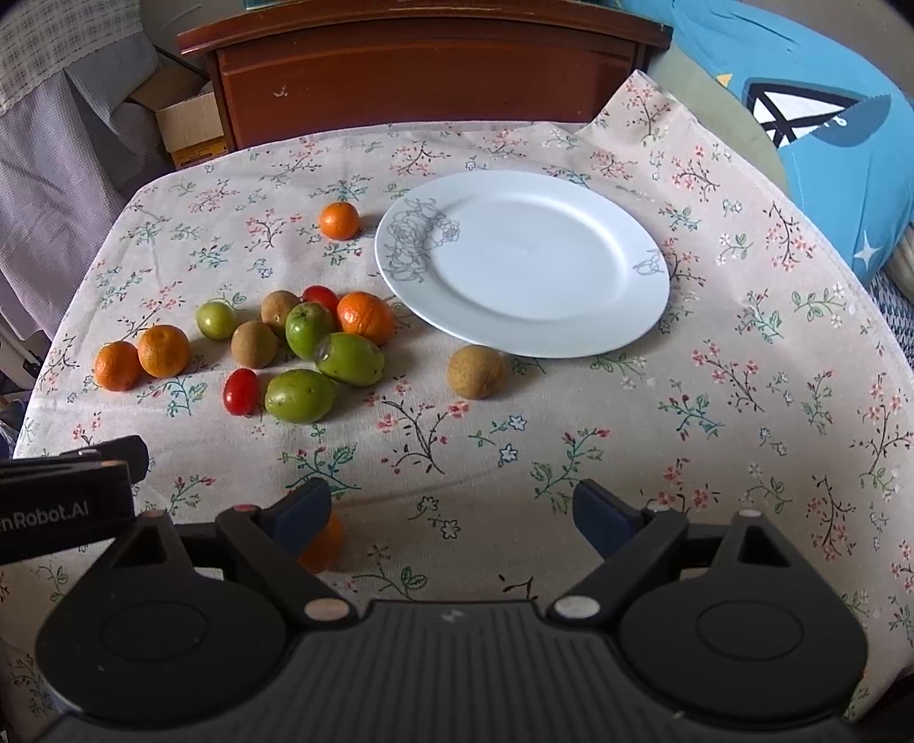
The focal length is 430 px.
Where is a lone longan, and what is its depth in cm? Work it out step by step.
Pixel: (475, 372)
Edge pixels: (447, 372), (506, 372)
Span in pixels = 506 - 447 = 59 px
True span: about 3.0 cm
Depth = focal length * true span / span in pixels = 430 * 3.0 / 59 = 21.9 cm
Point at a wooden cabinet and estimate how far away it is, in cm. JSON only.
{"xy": [423, 75], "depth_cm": 34.0}
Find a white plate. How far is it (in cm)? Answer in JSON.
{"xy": [526, 268], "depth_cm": 27.5}
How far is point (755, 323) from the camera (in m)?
0.263
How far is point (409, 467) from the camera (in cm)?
19.8
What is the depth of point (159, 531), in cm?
7.1
